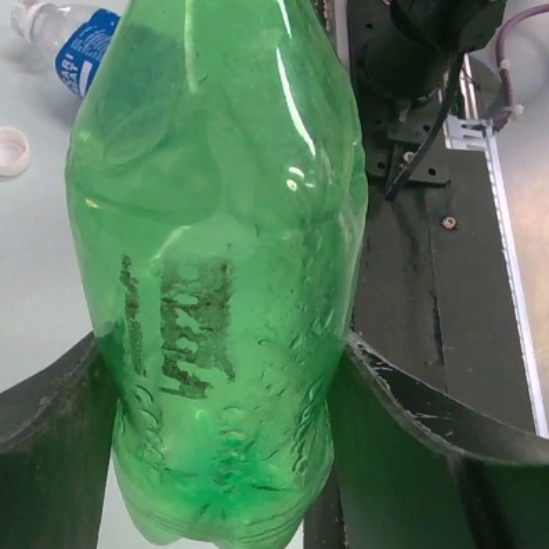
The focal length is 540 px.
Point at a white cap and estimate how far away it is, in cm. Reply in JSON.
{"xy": [3, 148], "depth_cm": 36.3}
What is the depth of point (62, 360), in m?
0.115
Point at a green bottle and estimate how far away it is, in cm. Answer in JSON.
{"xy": [219, 188], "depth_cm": 9.1}
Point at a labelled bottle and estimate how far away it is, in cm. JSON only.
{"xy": [71, 33], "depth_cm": 35.7}
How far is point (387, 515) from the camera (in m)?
0.088
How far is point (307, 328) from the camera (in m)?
0.110
